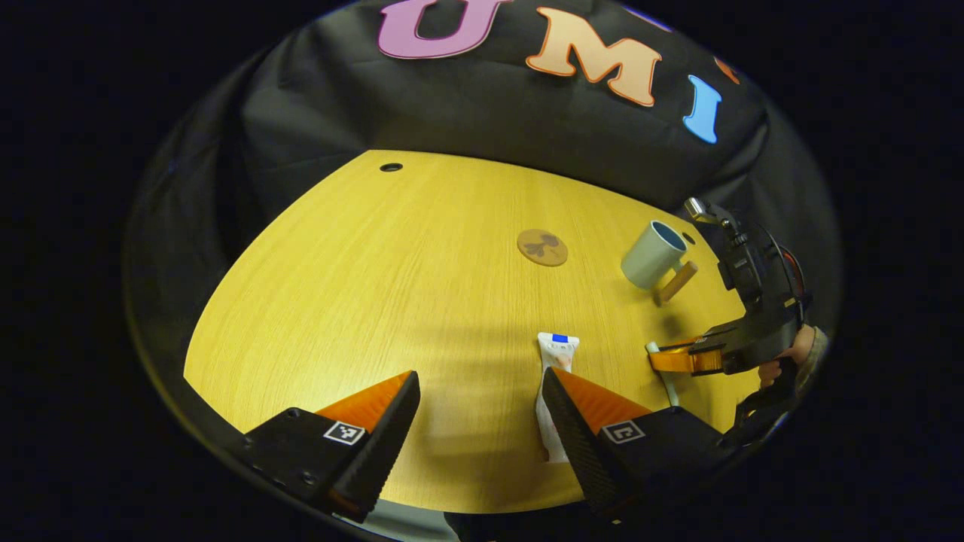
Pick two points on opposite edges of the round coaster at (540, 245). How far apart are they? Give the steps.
Physical size ≈ 8.6 cm
Edge pixels: (518, 236), (567, 258)
Size in the image = sqrt((567 - 518)^2 + (258 - 236)^2) = 54 px
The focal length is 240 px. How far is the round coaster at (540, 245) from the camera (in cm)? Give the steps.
Depth = focal length * physical size / size in the image = 240 * 8.6 / 54 = 38.2 cm
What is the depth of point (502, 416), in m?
0.183
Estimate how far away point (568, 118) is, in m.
0.452
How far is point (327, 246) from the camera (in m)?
0.287
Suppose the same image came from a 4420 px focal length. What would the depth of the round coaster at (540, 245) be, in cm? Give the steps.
Depth = focal length * physical size / size in the image = 4420 * 8.6 / 54 = 703.9 cm
